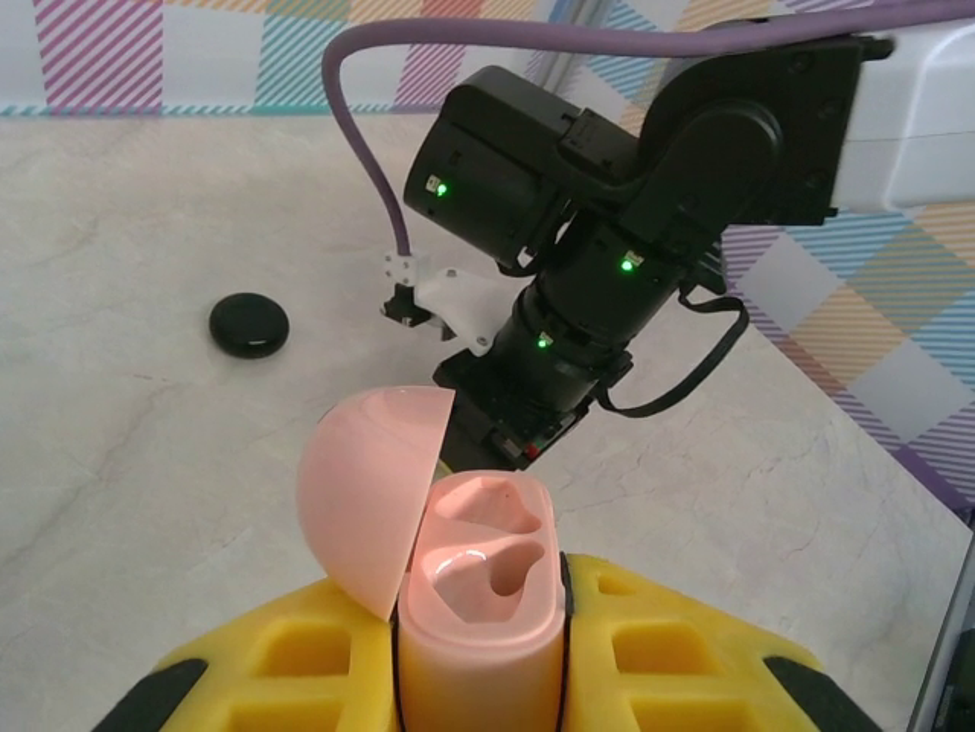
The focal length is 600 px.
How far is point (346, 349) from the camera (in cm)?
42.3
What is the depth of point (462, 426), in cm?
31.1
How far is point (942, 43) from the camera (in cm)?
17.4
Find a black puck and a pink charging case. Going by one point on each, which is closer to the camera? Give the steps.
Black puck: pixel (249, 325), depth ≈ 37.9 cm
Pink charging case: pixel (476, 587), depth ≈ 7.7 cm
Depths: 7.7 < 37.9
Closer to the camera: pink charging case
